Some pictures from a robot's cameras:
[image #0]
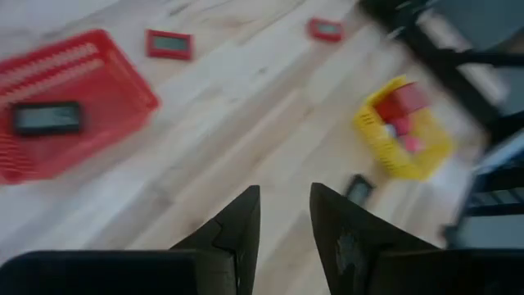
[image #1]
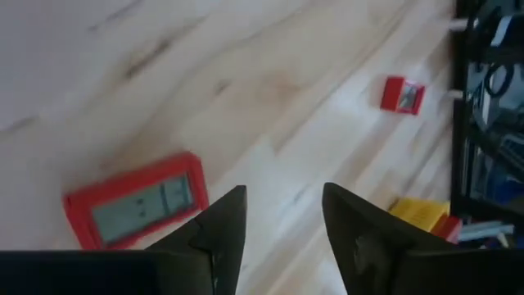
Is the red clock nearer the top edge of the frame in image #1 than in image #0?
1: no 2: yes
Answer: 1
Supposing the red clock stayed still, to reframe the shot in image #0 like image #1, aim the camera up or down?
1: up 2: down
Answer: 1
